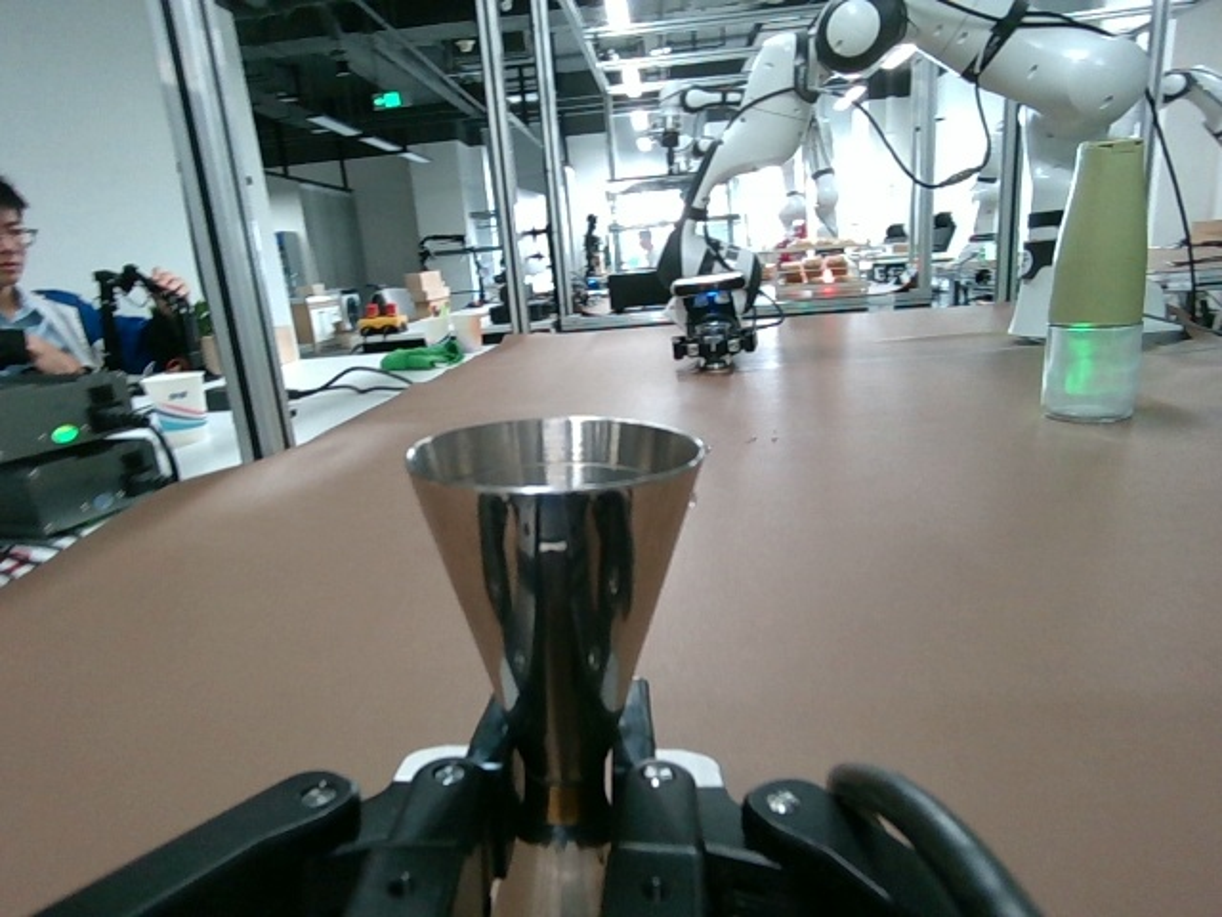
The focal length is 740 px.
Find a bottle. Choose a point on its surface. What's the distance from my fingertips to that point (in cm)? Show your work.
Where the fingertips would meet: at (570, 746), depth: about 16.4 cm
Bottle: at (1093, 352), depth: about 63.2 cm
Forward = object depth - fingertip depth = 63.2 - 16.4 = 46.8 cm
Right of the fingertips: about 42.0 cm
Down from the fingertips: about -16.1 cm
Straight-line distance = sqrt(forward^2 + right^2 + down^2) = sqrt(46.8^2 + 42.0^2 + (-16.1)^2) = 64.9 cm
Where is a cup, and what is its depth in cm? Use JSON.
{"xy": [180, 409], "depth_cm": 94.8}
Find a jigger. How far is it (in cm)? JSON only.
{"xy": [554, 514], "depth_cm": 10.3}
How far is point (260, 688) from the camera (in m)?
0.323
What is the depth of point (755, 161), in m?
1.187
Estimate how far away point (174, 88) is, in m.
0.628
